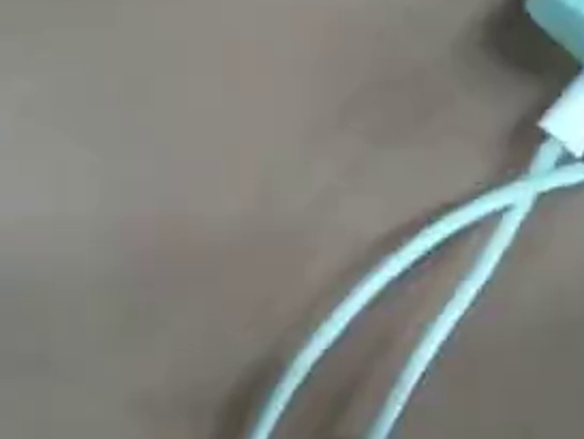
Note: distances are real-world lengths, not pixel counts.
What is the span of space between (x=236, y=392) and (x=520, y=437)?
0.202 ft

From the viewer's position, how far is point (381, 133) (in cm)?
17.0

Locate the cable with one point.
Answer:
[392, 407]

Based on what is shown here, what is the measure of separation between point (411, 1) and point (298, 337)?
7.3 cm

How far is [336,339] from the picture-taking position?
0.175m

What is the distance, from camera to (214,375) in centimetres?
17.8

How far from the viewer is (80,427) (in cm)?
18.1

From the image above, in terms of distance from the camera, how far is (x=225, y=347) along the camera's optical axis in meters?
0.177

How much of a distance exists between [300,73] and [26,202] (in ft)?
0.208

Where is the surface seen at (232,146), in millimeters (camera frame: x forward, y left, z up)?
(171, 12, 15)

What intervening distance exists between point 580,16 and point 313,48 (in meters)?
0.052

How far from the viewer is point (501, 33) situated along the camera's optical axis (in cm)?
16.6

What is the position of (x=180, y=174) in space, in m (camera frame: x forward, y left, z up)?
(0.173, 0.023, 0.009)

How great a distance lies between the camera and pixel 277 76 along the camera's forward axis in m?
0.169

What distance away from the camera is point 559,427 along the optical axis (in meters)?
0.176
